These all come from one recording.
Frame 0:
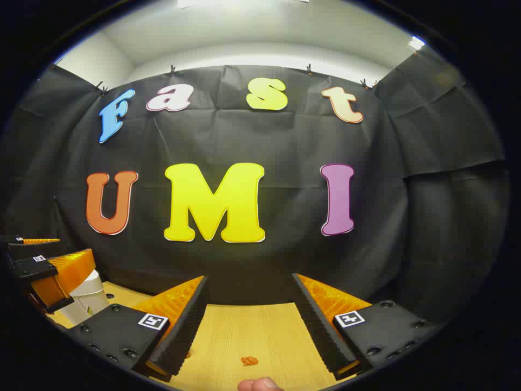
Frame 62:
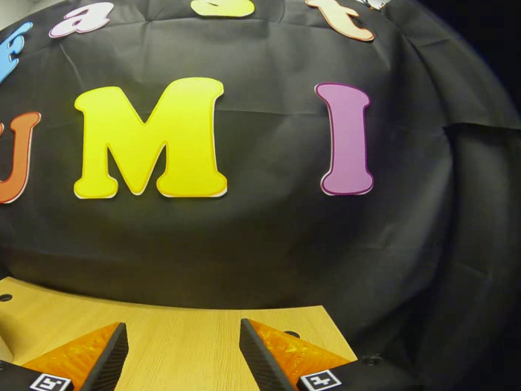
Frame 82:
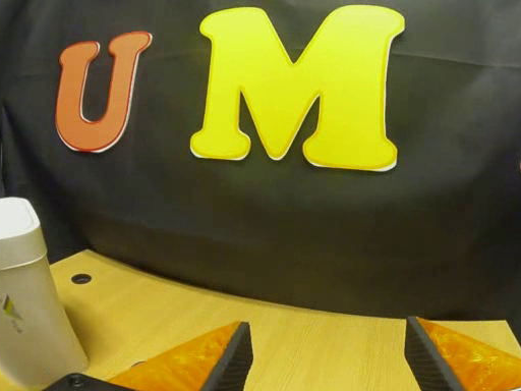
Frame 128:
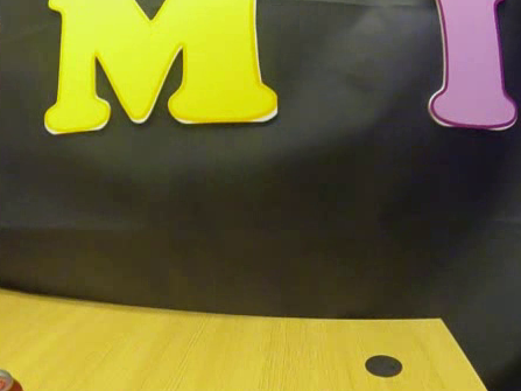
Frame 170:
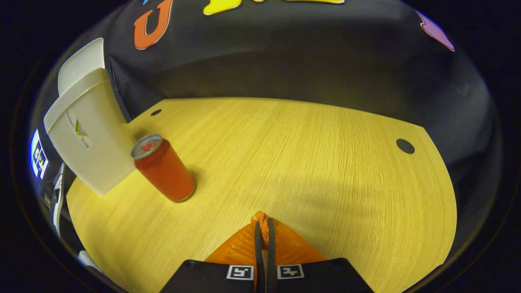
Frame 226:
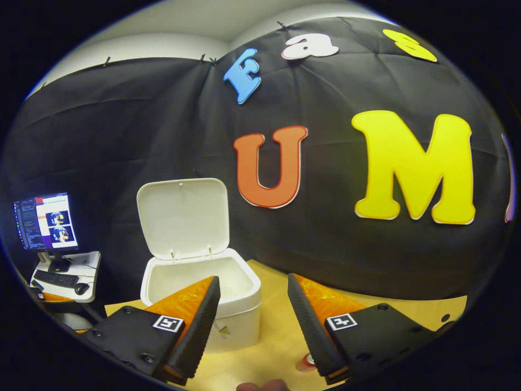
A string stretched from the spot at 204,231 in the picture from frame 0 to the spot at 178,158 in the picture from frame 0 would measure 315 millimeters.
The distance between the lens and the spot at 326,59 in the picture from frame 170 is 291 millimeters.
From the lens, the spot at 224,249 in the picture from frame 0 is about 546 millimeters away.
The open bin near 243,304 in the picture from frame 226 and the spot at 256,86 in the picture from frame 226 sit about 783 millimeters from each other.
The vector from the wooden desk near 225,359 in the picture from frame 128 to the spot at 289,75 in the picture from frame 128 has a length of 442 millimeters.
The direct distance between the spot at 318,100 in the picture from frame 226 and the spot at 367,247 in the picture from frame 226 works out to 488 millimeters.
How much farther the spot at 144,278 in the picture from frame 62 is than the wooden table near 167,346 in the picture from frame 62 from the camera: 118 millimeters.
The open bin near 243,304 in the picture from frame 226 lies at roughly 212 millimeters from the camera.
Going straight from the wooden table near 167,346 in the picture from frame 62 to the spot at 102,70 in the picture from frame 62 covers 762 millimeters.
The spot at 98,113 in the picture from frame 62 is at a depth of 426 millimeters.
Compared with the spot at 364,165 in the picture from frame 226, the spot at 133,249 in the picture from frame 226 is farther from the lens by 347 millimeters.
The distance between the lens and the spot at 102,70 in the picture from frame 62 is 426 millimeters.
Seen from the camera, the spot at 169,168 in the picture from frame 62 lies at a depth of 462 millimeters.
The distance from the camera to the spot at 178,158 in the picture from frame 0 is 576 millimeters.
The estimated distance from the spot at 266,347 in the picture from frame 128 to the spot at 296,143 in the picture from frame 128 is 327 millimeters.
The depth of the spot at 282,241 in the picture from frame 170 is 98 millimeters.
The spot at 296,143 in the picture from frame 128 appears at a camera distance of 489 millimeters.
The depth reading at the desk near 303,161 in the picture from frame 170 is 253 millimeters.
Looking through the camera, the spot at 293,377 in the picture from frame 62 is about 73 millimeters away.
